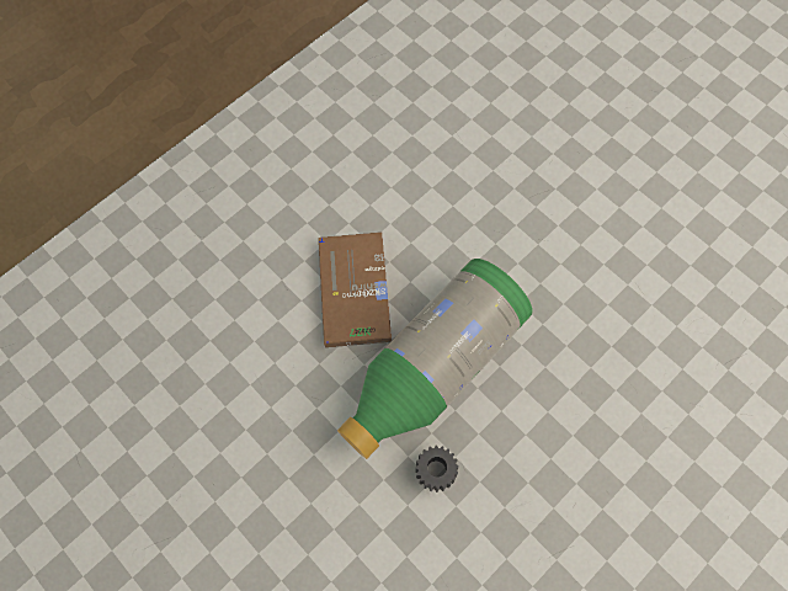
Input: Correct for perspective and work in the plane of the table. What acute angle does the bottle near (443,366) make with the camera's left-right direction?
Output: about 47°
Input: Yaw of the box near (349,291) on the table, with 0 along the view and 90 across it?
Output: about 3°
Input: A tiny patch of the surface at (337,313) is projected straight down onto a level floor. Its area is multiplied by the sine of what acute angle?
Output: about 90°
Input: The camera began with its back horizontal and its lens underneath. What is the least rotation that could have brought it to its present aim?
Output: about 22°
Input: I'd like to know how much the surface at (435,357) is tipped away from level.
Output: about 10°
